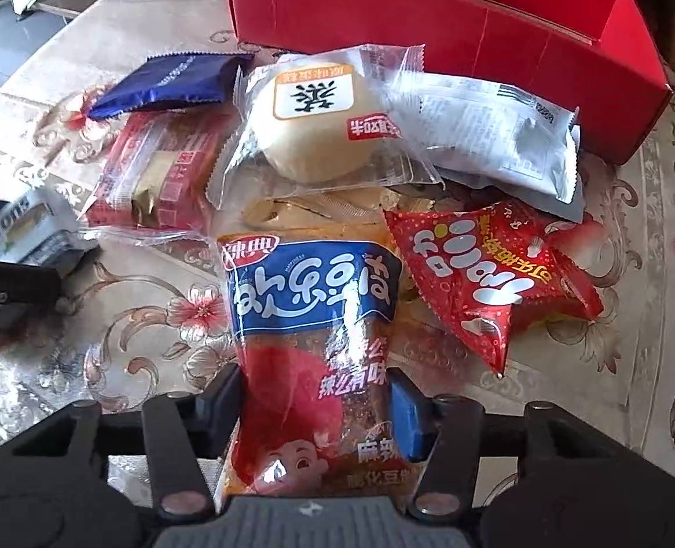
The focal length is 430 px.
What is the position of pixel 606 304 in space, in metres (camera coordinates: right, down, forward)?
(0.135, 0.015, 0.186)

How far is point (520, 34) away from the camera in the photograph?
0.623ft

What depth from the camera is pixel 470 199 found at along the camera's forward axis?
21.0 cm

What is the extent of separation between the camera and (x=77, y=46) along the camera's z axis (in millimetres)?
276

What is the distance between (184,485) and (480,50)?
0.244 metres

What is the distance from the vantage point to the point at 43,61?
26.9 centimetres

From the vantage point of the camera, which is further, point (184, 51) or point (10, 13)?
point (10, 13)

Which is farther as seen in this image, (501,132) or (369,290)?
(501,132)

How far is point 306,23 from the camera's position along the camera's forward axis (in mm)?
240

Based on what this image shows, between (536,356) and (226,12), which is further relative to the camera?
(226,12)

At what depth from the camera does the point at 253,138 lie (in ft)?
0.585

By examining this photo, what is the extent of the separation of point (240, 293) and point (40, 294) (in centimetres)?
9.3

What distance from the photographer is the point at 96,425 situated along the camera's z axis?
7.2cm

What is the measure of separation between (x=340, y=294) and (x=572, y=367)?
0.115 m

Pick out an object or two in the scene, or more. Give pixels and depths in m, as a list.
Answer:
- open red box (451, 24): 0.204 m
- white pack (498, 134): 0.180 m
- bun pack (318, 122): 0.166 m
- red candy bag (486, 273): 0.170 m

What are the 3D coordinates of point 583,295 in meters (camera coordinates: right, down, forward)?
(0.109, 0.009, 0.169)

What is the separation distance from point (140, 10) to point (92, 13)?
58 mm

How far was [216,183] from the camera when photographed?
178 millimetres
